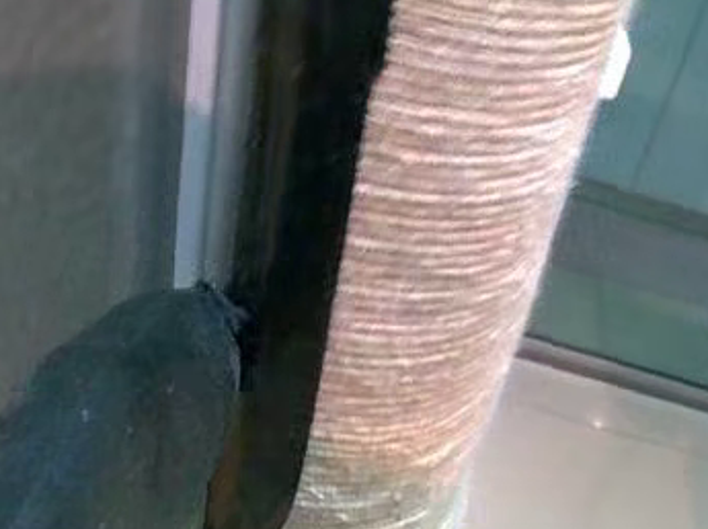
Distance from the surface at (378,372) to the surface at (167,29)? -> I'd say 4.5 centimetres.
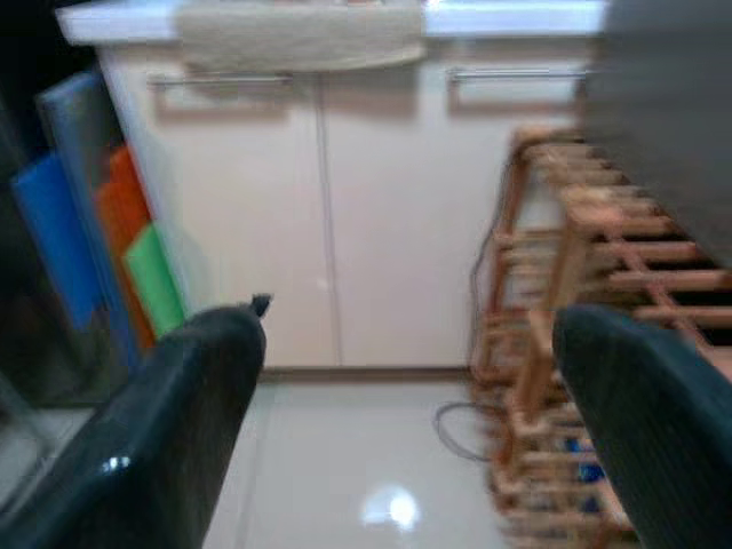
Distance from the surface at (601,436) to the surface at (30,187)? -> I'd say 73.6 centimetres.
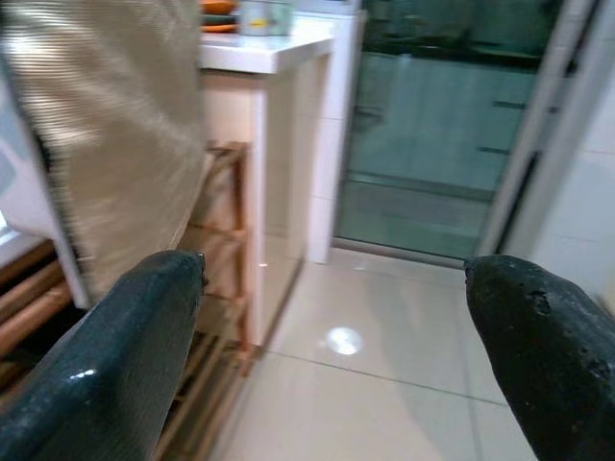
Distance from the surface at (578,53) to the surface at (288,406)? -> I'd say 121.8 centimetres.
